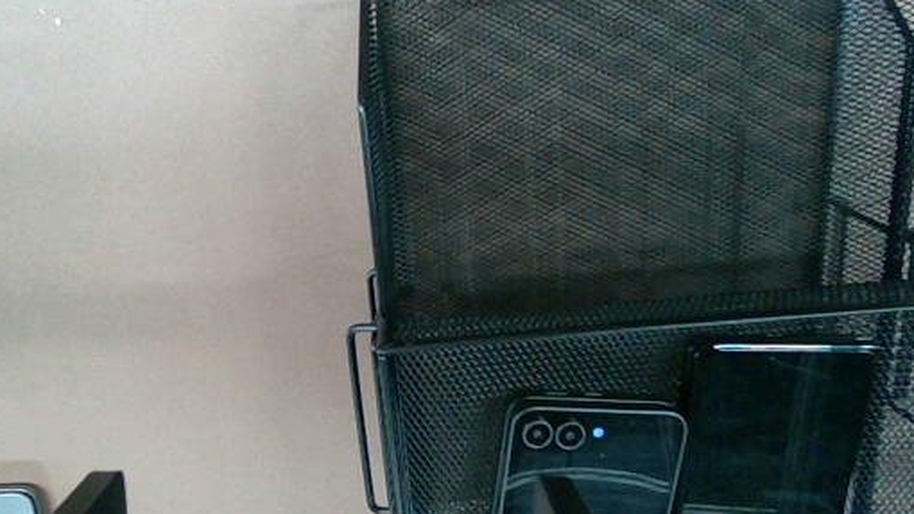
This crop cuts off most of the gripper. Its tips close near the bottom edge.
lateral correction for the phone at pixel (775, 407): Right.
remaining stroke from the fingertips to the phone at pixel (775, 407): 0.106 m.
